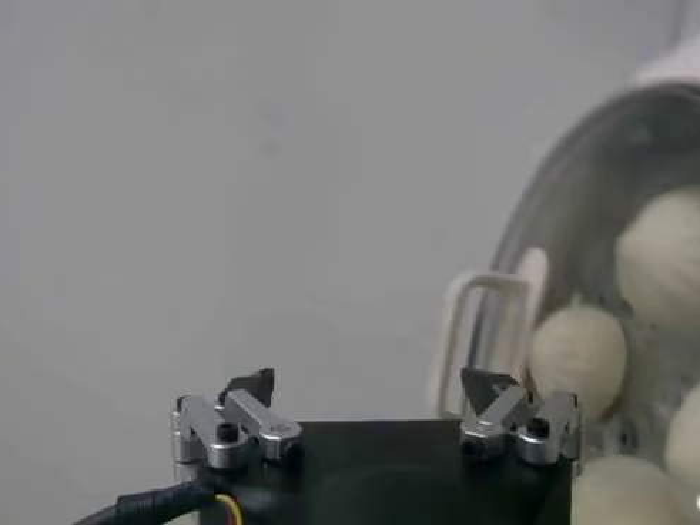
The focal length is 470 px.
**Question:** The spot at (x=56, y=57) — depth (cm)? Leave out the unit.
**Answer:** 55.5

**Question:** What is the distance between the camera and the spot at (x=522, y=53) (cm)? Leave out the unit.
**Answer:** 55.8

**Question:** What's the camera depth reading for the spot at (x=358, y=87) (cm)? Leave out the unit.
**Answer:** 55.2

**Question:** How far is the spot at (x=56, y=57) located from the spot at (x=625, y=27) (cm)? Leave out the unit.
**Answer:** 68.4

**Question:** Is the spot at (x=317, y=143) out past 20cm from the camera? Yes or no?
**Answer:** Yes

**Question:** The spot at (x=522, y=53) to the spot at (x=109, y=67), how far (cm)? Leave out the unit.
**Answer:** 49.4

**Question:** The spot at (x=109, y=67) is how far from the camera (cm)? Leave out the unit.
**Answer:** 55.5

